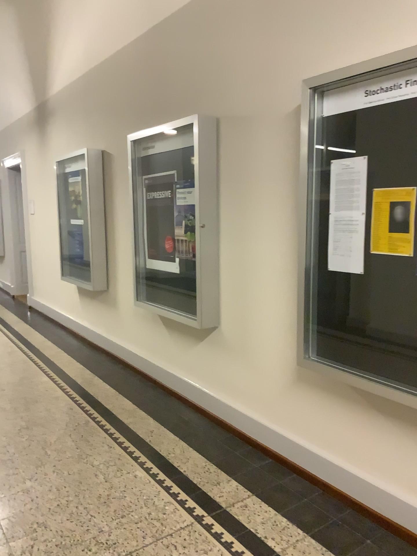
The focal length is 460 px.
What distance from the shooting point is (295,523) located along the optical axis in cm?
232

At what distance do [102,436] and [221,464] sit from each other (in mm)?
904

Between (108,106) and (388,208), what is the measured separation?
3399 mm

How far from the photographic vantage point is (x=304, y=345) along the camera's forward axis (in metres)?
2.64

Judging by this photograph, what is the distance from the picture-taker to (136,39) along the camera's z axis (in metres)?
4.11

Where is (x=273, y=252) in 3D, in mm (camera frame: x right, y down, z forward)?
(404, -122, 2832)

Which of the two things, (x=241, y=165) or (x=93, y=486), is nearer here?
(x=93, y=486)

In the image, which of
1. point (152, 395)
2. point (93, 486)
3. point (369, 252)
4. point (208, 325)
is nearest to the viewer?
point (369, 252)

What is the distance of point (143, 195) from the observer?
13.4 feet

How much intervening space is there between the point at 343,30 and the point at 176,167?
1602 mm

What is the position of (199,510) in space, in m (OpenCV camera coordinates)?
(-0.04, 1.25, 2.43)

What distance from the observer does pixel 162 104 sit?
377cm

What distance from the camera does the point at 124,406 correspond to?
3707mm

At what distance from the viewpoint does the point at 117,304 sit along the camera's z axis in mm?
4766

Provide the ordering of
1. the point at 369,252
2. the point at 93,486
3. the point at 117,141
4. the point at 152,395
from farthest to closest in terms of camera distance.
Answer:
the point at 117,141 > the point at 152,395 > the point at 93,486 > the point at 369,252

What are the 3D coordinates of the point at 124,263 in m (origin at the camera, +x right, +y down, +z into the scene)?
(-0.83, -0.09, 4.59)

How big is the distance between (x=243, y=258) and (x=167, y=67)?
1735 millimetres

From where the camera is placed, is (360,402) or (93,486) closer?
(360,402)

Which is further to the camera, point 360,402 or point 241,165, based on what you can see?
point 241,165

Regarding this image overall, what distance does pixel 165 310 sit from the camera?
3.84 metres

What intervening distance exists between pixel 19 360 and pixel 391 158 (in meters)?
4.21

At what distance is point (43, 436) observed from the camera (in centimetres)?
323

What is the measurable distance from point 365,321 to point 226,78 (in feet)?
6.05
